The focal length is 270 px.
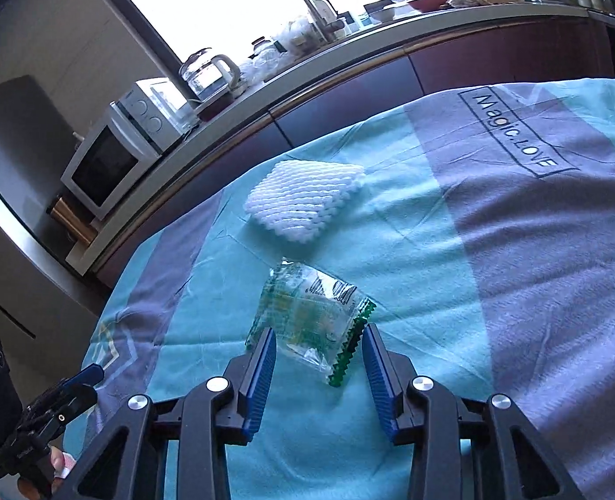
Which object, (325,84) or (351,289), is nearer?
(351,289)

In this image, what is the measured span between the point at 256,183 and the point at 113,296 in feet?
1.12

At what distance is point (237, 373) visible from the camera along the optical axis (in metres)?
0.09

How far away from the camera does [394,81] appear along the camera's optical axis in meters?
0.49

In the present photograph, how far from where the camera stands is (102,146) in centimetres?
60.7

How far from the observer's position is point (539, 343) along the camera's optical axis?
0.245ft

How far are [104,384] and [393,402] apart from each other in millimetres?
346

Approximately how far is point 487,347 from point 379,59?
585 mm

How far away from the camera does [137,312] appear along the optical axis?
0.925 feet

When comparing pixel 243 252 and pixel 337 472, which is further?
pixel 243 252

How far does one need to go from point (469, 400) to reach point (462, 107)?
249mm

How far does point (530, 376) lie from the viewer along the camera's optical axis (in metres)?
0.07

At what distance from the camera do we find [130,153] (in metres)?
0.64

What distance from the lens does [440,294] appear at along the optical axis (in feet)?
0.39

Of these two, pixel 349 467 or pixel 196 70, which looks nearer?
pixel 349 467

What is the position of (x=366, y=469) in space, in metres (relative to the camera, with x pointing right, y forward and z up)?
(0.023, 0.082, -0.089)

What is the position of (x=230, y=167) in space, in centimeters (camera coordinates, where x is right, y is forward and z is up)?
(-17.2, 56.7, 18.4)
